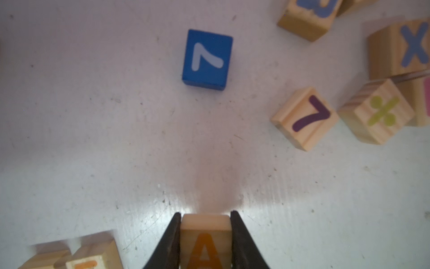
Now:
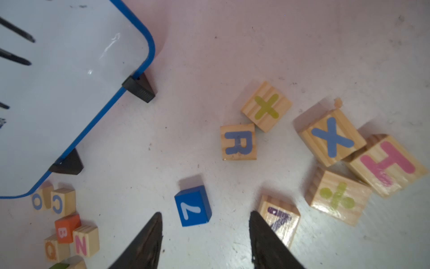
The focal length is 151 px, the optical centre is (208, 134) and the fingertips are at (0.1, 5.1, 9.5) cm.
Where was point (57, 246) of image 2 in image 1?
out of view
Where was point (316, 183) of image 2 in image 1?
[365, 93]
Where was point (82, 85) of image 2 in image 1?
out of view
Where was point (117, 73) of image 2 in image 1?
out of view
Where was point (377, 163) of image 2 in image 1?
out of view
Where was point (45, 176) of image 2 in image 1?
out of view
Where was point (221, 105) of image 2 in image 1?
out of view
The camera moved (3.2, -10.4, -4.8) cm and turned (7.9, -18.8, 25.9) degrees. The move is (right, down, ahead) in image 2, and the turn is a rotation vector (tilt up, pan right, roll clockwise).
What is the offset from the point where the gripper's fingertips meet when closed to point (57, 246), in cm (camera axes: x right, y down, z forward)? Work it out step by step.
In image 1: out of view, so can't triangulate
Estimated depth ~ 21.5 cm
Right of the camera ~ -21.6 cm
Down from the camera ~ 14.9 cm
From the fingertips = (right, down, depth) - fingertips = (-21.6, 14.9, 21.5) - (0.1, 5.1, 9.5) = (-21.7, 9.8, 12.0) cm
Between the fingers? no
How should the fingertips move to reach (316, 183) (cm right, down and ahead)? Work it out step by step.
In image 1: (365, 93)
Lens distortion: small
With the camera's turn undone = (365, 93) rotated by (-7.9, 18.8, -25.9) degrees = (447, -6)
Shift in y = -6 - 183 = -189 px
Pixels from centre = -6 - 134 = -140 px
Depth = (focal length * move down - pixels from centre * move ahead) / shift = (151 * (-10.4) - (-140) * (-4.8)) / (-189) = (-1570.4 - 672) / (-189) = -2242.4 / (-189) = 11.9 cm
Right of the camera ~ 8.5 cm
Down from the camera ~ 3.6 cm
From the fingertips = (right, down, depth) - fingertips = (8.5, 3.6, 11.9) - (0.1, 5.1, 9.5) = (8.4, -1.5, 2.4) cm
Between the fingers? no
